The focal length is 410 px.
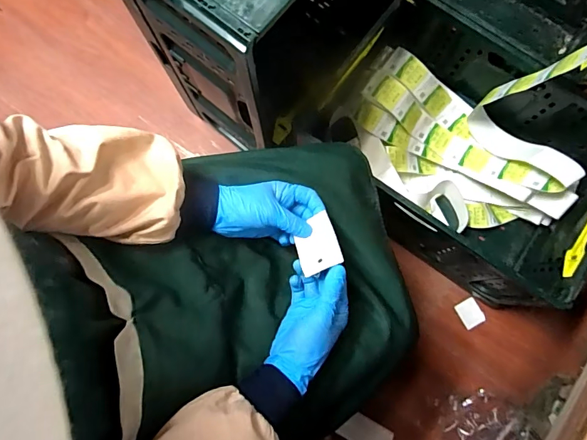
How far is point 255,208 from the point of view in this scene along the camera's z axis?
1.548ft

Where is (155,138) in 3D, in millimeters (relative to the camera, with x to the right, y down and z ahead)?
(-153, -91, 453)

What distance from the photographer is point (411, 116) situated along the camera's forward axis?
0.963 m

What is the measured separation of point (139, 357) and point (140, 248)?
0.126 meters

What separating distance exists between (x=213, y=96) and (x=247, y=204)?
433mm

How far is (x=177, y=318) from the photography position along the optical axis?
1.376ft

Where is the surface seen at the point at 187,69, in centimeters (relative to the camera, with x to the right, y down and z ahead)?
(-20.2, -28.8, 77.5)

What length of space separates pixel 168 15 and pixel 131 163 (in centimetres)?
29.4

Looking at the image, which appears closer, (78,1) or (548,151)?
(548,151)

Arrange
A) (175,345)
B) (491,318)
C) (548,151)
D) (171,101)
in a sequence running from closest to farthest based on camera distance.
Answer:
1. (175,345)
2. (548,151)
3. (491,318)
4. (171,101)

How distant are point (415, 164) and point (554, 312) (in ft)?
1.509

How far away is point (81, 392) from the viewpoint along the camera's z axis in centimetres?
37.0

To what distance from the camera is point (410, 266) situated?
3.331 ft

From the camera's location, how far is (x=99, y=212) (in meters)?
0.414

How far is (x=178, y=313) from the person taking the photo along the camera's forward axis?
42.3cm

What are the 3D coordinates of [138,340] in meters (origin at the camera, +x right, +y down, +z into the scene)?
(-0.141, 0.109, 0.389)

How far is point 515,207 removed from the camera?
0.988 metres

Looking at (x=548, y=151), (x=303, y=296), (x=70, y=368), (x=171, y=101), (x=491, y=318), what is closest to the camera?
(x=70, y=368)

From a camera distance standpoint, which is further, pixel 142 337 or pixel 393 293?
pixel 393 293

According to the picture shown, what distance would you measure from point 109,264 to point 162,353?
111 millimetres

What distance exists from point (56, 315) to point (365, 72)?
833 mm

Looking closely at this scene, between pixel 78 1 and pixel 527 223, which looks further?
pixel 78 1

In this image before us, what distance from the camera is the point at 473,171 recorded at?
992 millimetres
